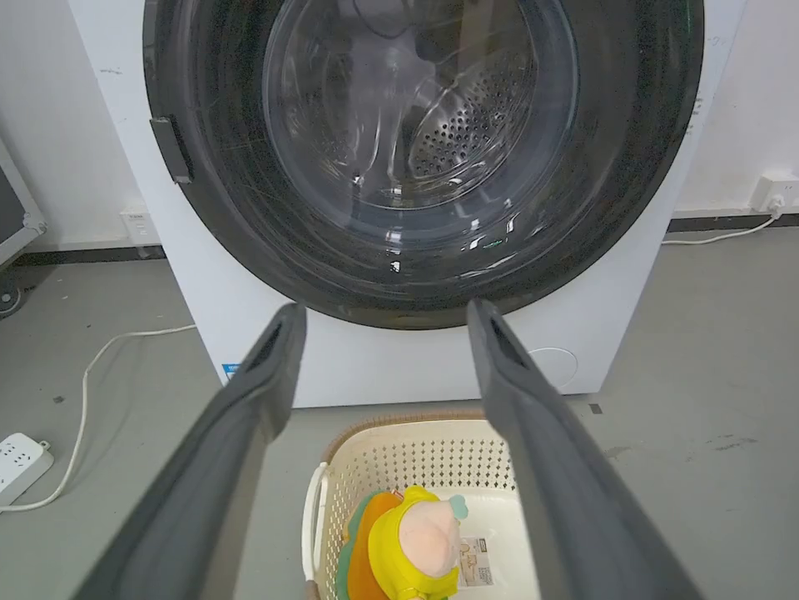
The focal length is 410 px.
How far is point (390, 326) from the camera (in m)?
0.507
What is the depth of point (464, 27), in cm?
38.0
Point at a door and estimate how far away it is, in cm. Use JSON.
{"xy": [617, 192], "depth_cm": 39.9}
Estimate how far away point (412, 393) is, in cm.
64.9
